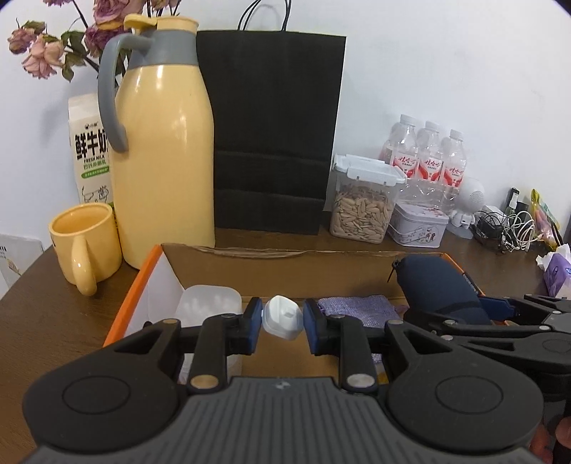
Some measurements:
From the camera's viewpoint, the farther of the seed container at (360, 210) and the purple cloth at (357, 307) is the seed container.
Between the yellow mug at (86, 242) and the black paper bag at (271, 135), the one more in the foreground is the yellow mug.
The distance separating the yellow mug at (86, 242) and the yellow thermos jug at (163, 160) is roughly 13 centimeters.
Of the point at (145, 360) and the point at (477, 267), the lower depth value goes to the point at (145, 360).
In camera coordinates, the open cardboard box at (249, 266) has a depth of 27 centimeters.
